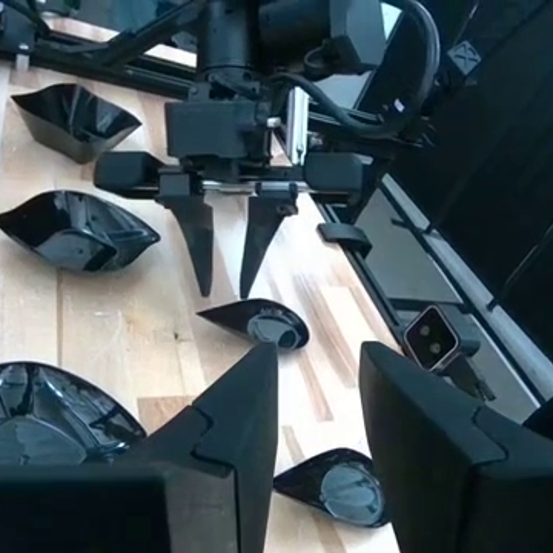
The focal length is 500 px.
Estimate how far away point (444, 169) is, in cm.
250.7
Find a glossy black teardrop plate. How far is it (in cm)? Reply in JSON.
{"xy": [80, 231], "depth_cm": 35.3}
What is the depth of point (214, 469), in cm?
5.6
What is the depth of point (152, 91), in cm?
62.0
